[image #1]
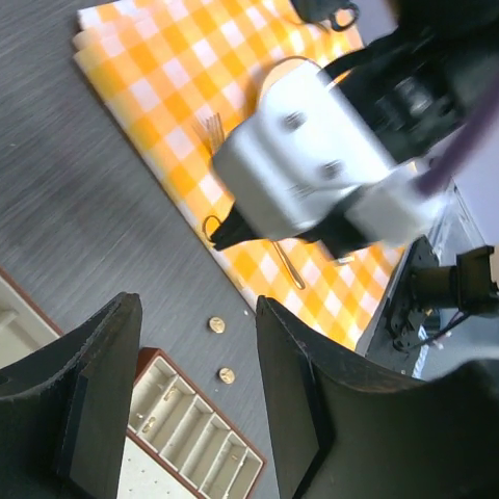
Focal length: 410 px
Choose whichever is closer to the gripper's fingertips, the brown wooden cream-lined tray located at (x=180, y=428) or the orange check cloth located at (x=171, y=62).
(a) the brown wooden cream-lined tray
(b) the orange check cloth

(a) the brown wooden cream-lined tray

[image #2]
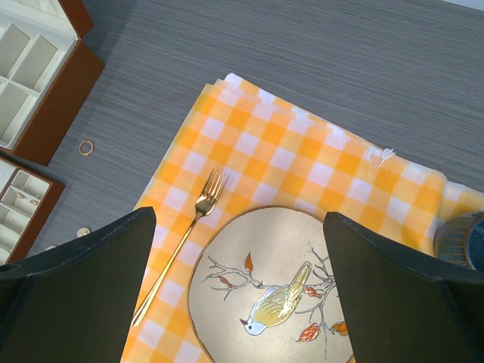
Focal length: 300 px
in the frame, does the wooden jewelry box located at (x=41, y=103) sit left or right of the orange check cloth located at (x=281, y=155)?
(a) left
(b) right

(a) left

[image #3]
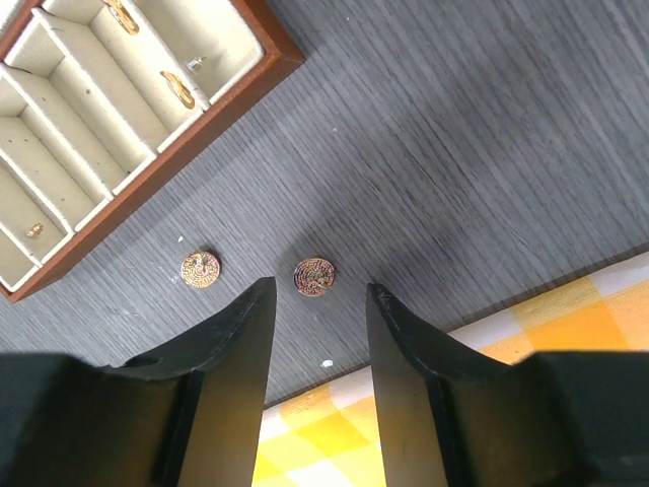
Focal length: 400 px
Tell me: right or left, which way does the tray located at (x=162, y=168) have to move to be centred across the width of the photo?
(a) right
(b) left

(a) right

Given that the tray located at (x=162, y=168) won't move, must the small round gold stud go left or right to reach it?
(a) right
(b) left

(b) left

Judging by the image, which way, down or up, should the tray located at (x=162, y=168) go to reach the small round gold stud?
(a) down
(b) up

(a) down

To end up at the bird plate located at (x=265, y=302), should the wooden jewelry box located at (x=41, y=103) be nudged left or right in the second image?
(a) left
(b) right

(b) right

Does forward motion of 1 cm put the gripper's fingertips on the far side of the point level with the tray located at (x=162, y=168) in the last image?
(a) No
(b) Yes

(a) No

